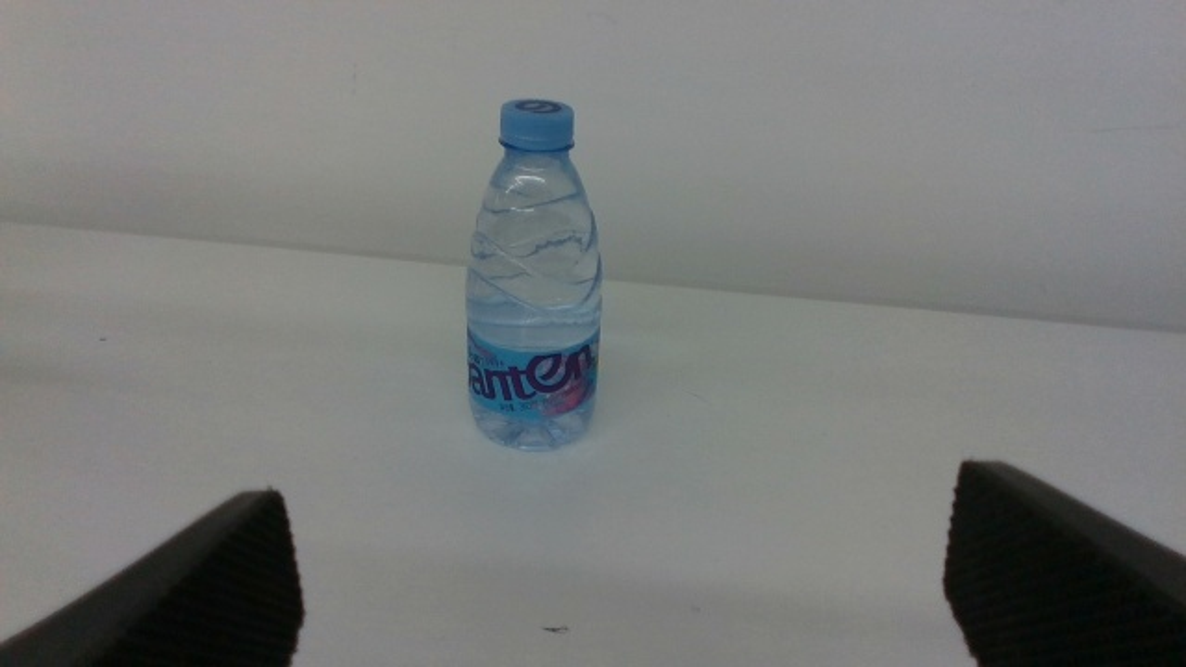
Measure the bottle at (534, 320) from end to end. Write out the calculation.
Real size ≈ 16.3 cm
Endpoints: (534, 100), (534, 449)
Size in the image = 449 - 100 = 349 px
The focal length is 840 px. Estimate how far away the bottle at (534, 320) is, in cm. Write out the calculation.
Depth = focal length · real size / size in the image = 840 · 16.3 / 349 = 39.2 cm
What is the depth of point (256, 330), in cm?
49.8
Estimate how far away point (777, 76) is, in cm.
56.2
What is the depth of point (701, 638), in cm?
31.8
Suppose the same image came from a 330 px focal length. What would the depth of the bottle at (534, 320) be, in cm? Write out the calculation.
Depth = focal length · real size / size in the image = 330 · 16.3 / 349 = 15.4 cm
